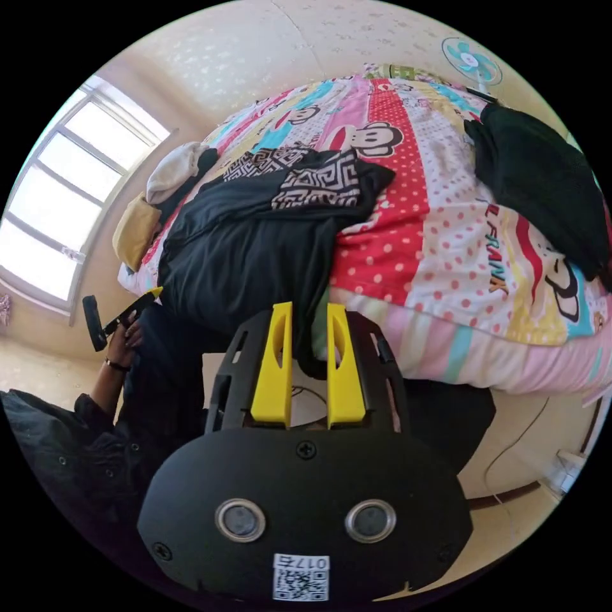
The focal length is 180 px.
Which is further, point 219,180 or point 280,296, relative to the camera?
point 219,180

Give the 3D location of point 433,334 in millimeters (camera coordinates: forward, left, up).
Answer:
(165, -143, -25)

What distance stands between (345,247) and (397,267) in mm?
70

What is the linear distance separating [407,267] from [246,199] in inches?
13.04

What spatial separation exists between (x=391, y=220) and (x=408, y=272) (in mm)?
73

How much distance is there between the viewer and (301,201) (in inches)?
10.11

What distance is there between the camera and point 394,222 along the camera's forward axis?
19.0 centimetres

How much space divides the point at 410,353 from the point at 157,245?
0.831 metres

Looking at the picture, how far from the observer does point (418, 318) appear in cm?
17.0

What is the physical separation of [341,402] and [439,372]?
189 millimetres

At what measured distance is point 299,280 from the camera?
0.235 m

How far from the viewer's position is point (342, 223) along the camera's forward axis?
22.4cm

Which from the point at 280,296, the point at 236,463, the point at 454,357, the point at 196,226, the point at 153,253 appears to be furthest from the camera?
the point at 153,253

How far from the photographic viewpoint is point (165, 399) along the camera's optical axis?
0.374m

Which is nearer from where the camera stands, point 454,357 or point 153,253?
point 454,357

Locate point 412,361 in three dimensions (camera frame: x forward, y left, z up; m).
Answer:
(0.182, -0.127, -0.058)

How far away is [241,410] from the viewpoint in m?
0.060

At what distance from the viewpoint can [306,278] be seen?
23.0cm

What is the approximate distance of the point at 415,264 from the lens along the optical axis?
168 millimetres

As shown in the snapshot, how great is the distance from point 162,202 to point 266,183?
2.072ft

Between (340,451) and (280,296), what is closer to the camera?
(340,451)

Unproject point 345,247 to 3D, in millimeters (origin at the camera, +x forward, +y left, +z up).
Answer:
(215, -54, 82)

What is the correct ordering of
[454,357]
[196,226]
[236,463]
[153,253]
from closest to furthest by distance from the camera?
[236,463]
[454,357]
[196,226]
[153,253]
